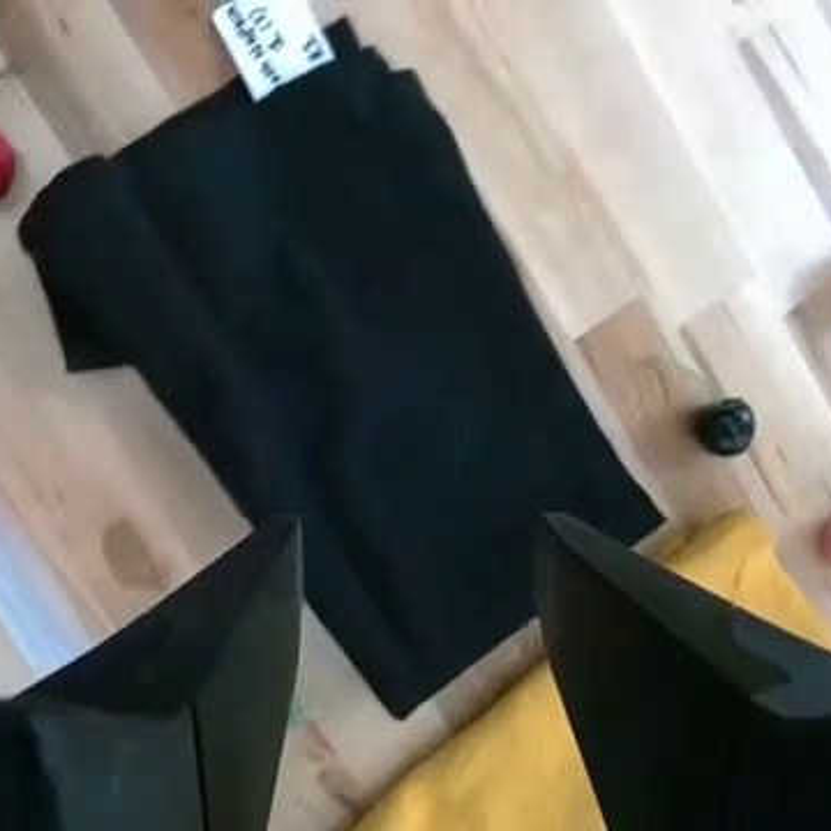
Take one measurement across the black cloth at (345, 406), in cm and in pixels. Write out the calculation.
Physical size ≈ 23.7 cm
Edge pixels: (184, 112), (483, 656)
Apparent size = √((483 - 184)² + (656 - 112)²) = 621 px
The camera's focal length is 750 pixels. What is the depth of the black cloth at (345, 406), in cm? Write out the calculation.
Distance from the camera = focal length × physical size / apparent size = 750 × 23.7 / 621 = 28.6 cm
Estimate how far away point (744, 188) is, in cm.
32.6
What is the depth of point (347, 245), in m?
0.282
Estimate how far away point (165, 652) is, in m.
0.066
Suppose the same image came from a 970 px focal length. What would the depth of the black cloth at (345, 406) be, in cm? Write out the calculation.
Distance from the camera = focal length × physical size / apparent size = 970 × 23.7 / 621 = 37.0 cm
